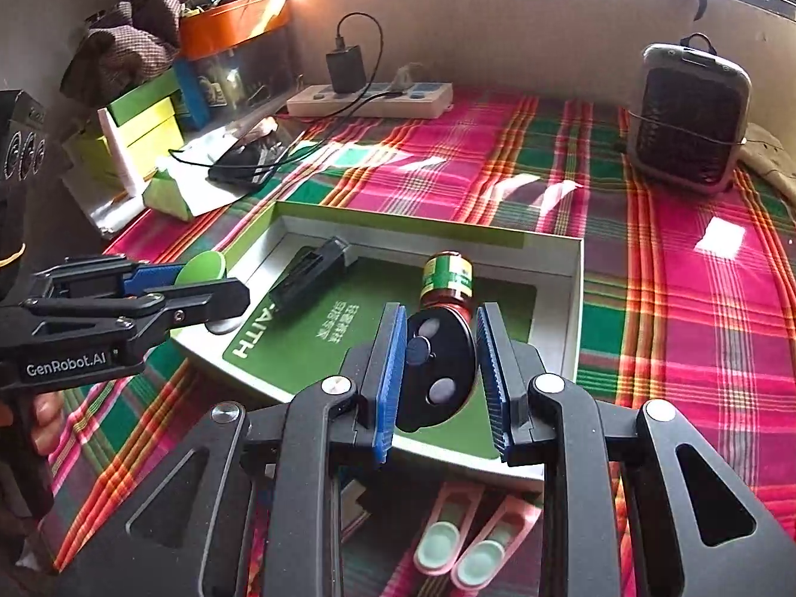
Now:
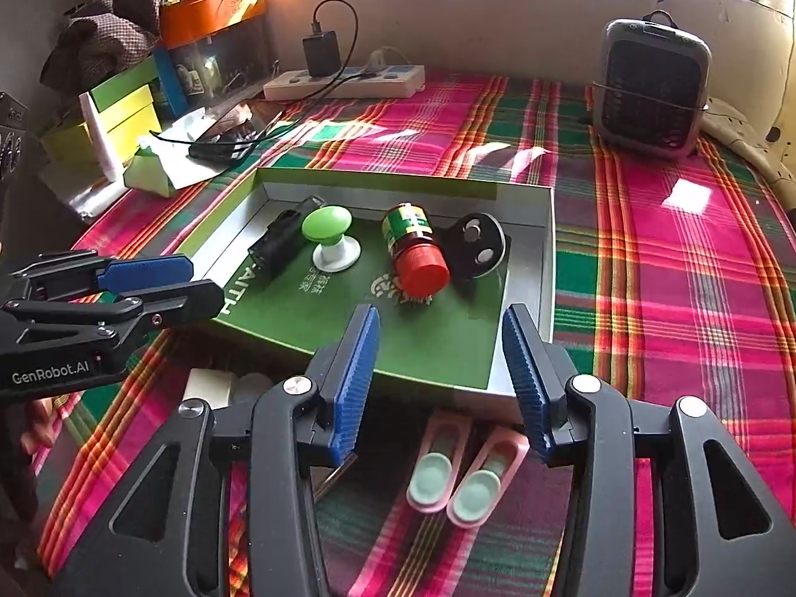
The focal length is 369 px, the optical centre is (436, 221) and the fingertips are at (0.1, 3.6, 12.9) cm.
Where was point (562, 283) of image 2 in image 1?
[586, 340]
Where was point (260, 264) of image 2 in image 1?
[278, 306]
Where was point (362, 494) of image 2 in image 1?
[373, 550]
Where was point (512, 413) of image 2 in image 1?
[523, 486]
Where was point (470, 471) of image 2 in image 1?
[476, 539]
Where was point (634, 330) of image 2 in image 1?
[655, 394]
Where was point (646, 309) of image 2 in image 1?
[670, 370]
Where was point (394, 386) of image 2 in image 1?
[407, 458]
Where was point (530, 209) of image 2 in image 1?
[558, 256]
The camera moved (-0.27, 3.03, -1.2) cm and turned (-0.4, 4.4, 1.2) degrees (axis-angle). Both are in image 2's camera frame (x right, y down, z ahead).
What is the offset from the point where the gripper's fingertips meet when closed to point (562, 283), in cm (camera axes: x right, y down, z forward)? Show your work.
Same point in image 1: (586, 340)
Lens distortion: too large to triangulate
Estimated depth ~ 22.2 cm
Right of the camera ~ 8.0 cm
Down from the camera ~ 3.9 cm
Offset = (right, down, depth) - fingertips = (8.0, 3.9, 22.2) - (0.1, 3.6, 12.9) = (7.9, 0.3, 9.3) cm
Between the fingers? no
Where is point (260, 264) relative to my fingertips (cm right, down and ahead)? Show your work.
Same point in image 1: (278, 306)
Lens distortion: too large to triangulate
Estimated depth ~ 23.5 cm
Right of the camera ~ -12.3 cm
Down from the camera ~ 3.0 cm
Offset = (right, down, depth) - fingertips = (-12.3, 3.0, 23.5) - (0.1, 3.6, 12.9) = (-12.4, -0.6, 10.6) cm
Between the fingers? no
